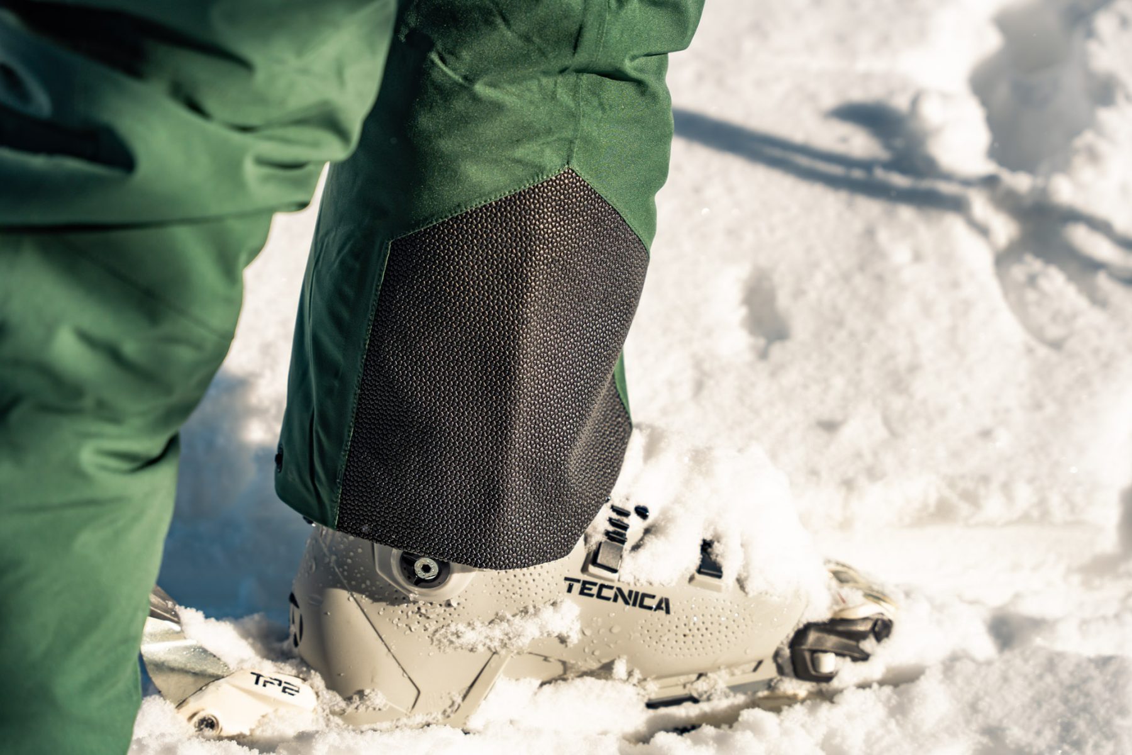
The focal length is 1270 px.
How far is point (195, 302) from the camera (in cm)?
47.4
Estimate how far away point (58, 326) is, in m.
0.456
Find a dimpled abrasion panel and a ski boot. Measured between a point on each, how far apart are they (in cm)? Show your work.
Dimpled abrasion panel: at (497, 380), depth ≈ 61.5 cm
Ski boot: at (531, 631), depth ≈ 71.3 cm
Offset across the image ≈ 14.2 cm
Depth offset = 71.3 - 61.5 = 9.8 cm
Straight-line distance = √(offset across the image² + depth offset²) = √(14.2² + 9.8²) = 17.3 cm
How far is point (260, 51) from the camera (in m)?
0.458
